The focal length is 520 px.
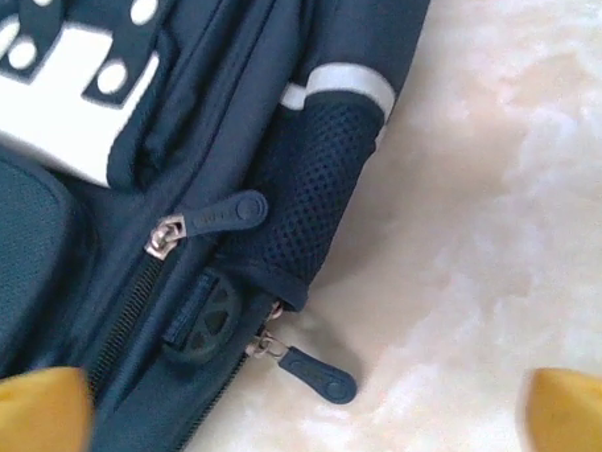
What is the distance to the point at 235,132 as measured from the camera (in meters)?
0.195

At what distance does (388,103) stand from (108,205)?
114mm

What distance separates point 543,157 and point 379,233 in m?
0.075

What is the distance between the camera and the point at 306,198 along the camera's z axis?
0.175 metres

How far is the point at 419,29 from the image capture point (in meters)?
0.210

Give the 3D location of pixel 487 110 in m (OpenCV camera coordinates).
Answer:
(0.084, -0.052, 0.230)

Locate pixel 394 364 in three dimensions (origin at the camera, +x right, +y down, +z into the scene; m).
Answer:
(0.035, 0.052, 0.199)

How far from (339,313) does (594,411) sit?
5.55 inches

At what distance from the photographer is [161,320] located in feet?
0.595

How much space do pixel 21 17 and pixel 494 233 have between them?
23.5 centimetres

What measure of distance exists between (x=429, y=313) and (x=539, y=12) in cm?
15.6

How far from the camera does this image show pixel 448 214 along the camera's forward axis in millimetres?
216

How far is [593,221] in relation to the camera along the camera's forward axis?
19.9 cm

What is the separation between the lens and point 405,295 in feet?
0.683

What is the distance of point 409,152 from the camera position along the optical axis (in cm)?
23.2

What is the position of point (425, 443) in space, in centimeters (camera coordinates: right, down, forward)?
(4.4, 7.6, 18.6)

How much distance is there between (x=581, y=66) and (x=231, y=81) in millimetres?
155

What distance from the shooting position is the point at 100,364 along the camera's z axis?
0.177 meters
